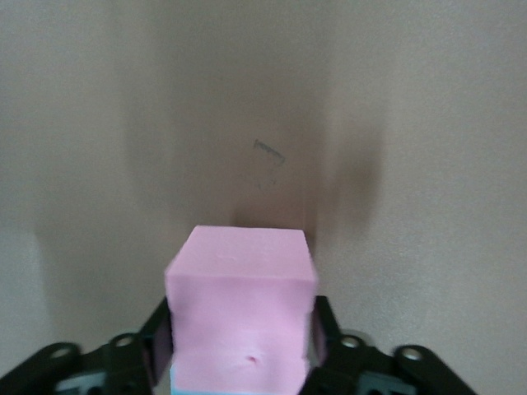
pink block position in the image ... (x=241, y=313)
